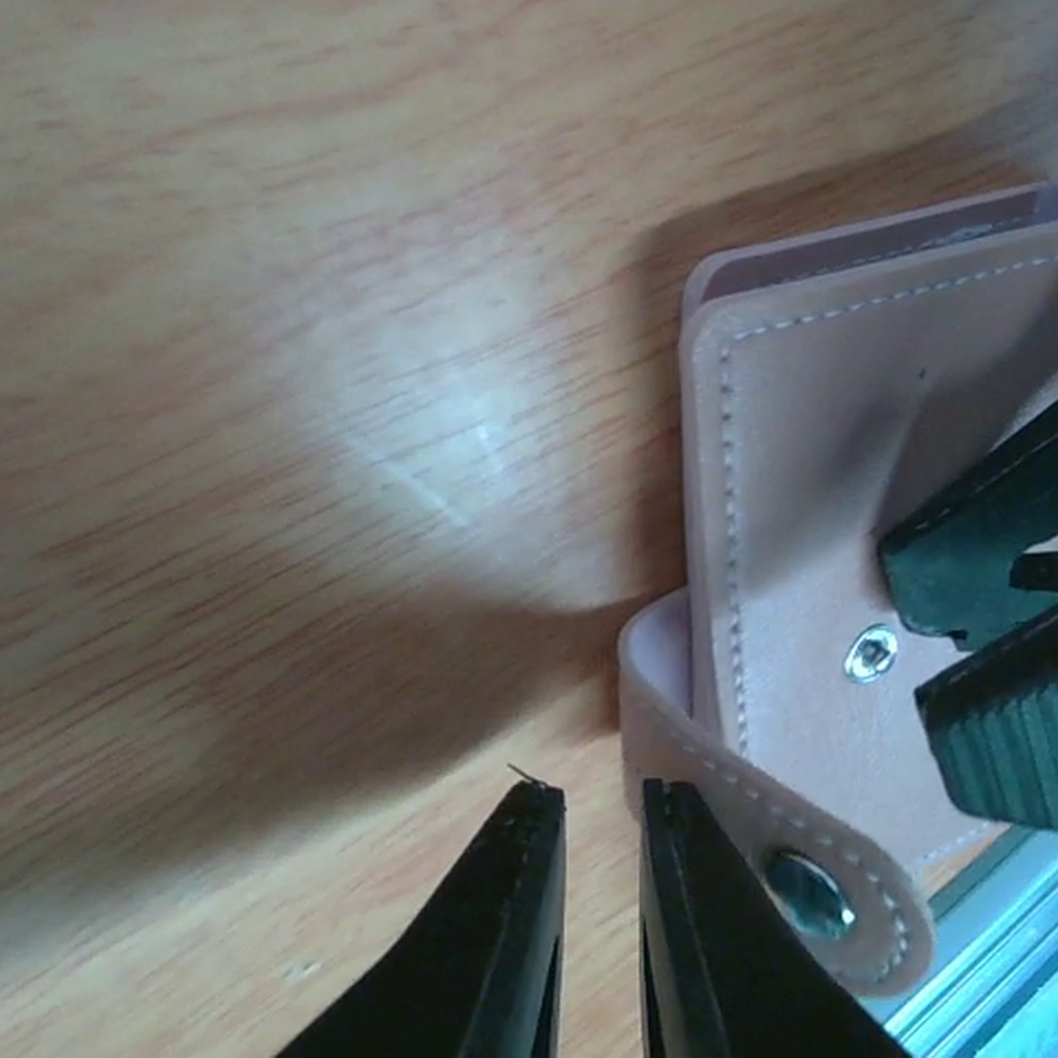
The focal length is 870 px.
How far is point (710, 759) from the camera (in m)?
0.090
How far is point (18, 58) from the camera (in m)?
0.055
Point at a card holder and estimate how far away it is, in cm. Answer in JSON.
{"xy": [860, 358], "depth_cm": 9.3}
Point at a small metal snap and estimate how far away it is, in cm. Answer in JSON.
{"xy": [812, 902], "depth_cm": 8.5}
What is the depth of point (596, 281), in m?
0.086
